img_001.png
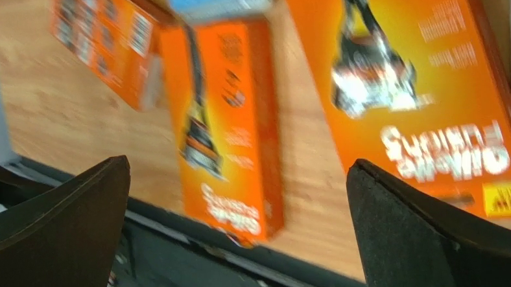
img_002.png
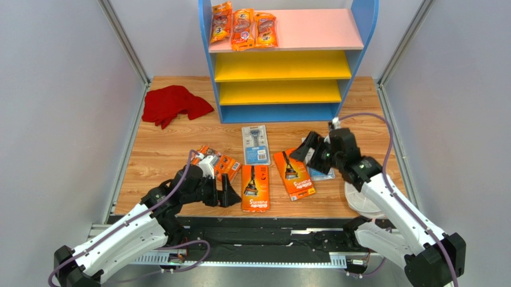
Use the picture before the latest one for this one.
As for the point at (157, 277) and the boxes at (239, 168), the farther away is the point at (157, 277).
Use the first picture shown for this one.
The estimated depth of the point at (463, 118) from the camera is 22.4 centimeters.
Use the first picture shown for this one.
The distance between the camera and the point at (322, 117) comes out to 30.4 centimeters.
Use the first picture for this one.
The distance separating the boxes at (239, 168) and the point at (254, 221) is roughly 4.5 centimeters.
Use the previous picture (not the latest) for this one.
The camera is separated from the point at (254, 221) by 34.4 centimeters.
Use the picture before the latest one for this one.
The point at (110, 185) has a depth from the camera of 12.6 centimeters.
